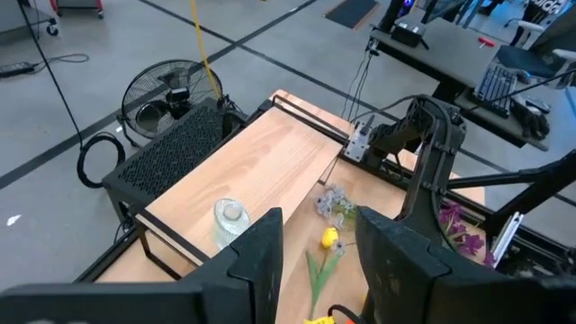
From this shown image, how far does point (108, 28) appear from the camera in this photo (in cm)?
251.6

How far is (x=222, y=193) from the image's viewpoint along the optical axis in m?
0.515

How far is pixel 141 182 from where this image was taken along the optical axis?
0.987m

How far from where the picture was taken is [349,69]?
3004mm

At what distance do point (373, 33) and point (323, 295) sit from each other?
1.086 m

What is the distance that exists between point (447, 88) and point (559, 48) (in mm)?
2563

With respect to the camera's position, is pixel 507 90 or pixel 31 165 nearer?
pixel 507 90

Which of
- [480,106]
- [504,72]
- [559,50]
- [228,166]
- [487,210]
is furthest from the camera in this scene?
[559,50]

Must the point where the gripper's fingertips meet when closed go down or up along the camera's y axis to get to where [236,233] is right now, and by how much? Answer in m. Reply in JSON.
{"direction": "down", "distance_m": 0.077}

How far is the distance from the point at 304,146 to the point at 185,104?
1129 mm

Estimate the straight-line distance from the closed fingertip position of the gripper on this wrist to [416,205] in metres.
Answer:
0.346

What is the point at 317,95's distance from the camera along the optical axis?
101.08 inches

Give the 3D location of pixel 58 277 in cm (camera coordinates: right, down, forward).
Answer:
(-97.8, 47.6, 121.8)

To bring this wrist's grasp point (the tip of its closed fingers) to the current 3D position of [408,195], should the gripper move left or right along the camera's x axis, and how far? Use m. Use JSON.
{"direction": "right", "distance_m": 0.165}

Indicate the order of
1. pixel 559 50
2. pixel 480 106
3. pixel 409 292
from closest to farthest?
pixel 409 292
pixel 480 106
pixel 559 50

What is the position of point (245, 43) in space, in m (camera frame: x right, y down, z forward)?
(-0.450, -1.212, 2.901)

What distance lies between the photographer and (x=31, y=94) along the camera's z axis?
1834 millimetres

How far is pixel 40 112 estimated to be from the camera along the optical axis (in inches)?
69.08

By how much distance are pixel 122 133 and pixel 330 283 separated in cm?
167.3

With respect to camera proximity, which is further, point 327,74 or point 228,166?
point 327,74

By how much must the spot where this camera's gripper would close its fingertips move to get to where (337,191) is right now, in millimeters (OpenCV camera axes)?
(114, 49, 650)

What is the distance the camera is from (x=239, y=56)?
2.729 m

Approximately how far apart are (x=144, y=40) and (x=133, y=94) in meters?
1.366

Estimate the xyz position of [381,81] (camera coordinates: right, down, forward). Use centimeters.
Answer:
(92.5, -85.0, 295.8)

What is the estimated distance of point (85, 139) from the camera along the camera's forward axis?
5.571ft

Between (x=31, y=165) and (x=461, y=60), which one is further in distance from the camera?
(x=31, y=165)

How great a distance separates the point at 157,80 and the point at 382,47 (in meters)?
1.088
